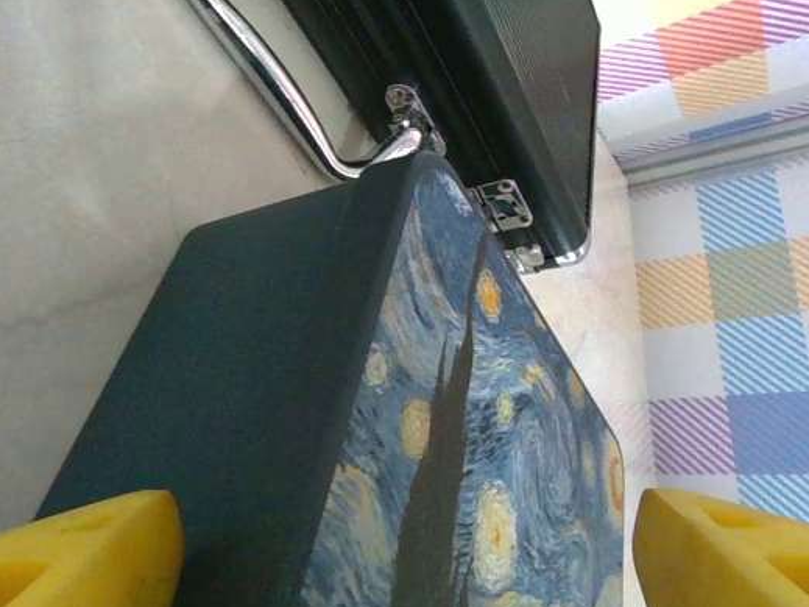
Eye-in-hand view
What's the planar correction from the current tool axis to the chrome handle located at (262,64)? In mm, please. 44 mm to the left / 53 mm up
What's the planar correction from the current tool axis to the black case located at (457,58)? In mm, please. 19 mm to the right / 53 mm up
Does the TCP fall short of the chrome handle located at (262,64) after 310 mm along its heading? no
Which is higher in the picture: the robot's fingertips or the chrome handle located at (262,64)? the chrome handle located at (262,64)
